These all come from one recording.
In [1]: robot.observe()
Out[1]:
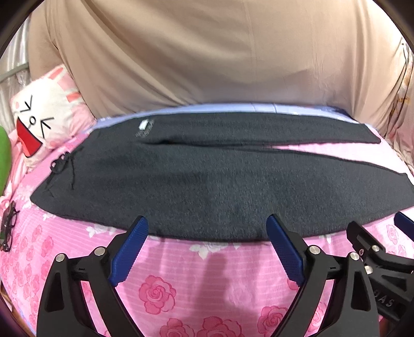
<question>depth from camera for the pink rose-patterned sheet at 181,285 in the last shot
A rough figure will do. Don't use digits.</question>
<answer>Eleven centimetres.</answer>
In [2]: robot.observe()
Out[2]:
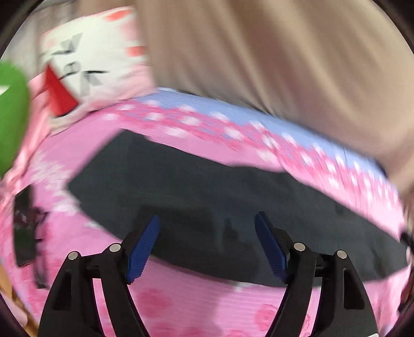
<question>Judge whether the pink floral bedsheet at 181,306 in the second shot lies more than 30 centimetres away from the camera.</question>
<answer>No.</answer>
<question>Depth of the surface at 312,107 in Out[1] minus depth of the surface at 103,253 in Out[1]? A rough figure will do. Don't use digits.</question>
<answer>Thirty-six centimetres.</answer>
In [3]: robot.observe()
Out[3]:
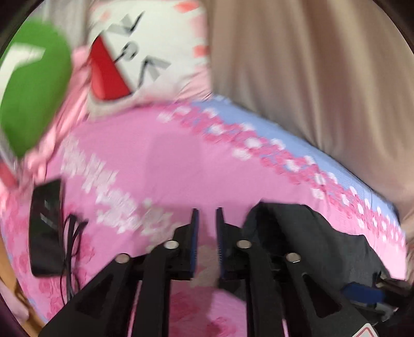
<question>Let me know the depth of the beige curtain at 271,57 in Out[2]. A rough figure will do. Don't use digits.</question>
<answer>Twenty-seven centimetres.</answer>
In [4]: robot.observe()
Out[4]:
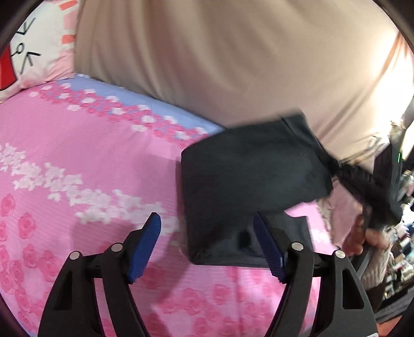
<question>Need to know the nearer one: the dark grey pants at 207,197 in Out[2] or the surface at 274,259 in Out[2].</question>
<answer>The surface at 274,259 in Out[2].</answer>
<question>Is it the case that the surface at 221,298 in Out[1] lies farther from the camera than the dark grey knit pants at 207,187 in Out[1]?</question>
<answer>No.</answer>
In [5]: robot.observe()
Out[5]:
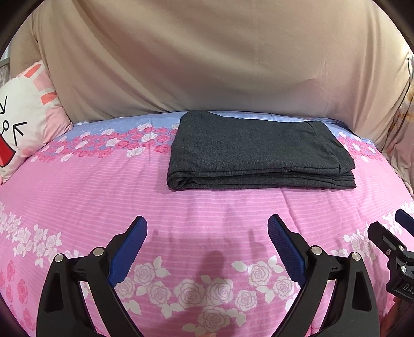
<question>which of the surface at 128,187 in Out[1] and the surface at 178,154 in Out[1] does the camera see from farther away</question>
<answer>The surface at 178,154 in Out[1].</answer>
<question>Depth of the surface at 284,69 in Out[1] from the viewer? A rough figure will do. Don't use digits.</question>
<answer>Thirty-three centimetres.</answer>
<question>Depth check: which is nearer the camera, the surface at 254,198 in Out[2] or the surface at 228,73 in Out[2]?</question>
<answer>The surface at 254,198 in Out[2].</answer>
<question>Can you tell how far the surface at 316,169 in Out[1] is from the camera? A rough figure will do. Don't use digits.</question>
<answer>Twenty centimetres.</answer>
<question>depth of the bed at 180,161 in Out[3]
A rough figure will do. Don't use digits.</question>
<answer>Twenty-seven centimetres.</answer>
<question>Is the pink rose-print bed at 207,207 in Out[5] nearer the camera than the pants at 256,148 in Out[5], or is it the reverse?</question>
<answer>The pink rose-print bed.</answer>
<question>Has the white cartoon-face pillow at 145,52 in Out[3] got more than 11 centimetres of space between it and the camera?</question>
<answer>Yes.</answer>
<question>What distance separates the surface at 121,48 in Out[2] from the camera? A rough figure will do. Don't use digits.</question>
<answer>Twenty-nine centimetres.</answer>
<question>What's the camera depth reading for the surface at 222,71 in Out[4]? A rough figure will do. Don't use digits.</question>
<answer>Thirty-six centimetres.</answer>
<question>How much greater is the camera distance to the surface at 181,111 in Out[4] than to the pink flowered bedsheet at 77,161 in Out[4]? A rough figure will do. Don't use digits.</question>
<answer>Thirty centimetres.</answer>
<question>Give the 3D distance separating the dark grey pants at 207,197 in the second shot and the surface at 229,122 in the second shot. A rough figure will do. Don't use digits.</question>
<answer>Twenty-three centimetres.</answer>
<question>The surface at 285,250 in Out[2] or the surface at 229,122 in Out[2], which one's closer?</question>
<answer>The surface at 285,250 in Out[2].</answer>
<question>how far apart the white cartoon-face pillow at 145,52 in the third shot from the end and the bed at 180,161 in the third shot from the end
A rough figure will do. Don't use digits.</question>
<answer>Twenty-six centimetres.</answer>
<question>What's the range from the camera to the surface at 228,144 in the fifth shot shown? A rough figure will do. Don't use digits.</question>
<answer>Twenty-three centimetres.</answer>
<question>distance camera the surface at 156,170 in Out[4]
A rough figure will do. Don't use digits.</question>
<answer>Thirty centimetres.</answer>
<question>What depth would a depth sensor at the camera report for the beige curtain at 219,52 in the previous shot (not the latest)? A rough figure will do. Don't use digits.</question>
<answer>Thirty-two centimetres.</answer>
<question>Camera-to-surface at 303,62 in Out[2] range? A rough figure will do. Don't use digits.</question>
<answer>Twenty-five centimetres.</answer>
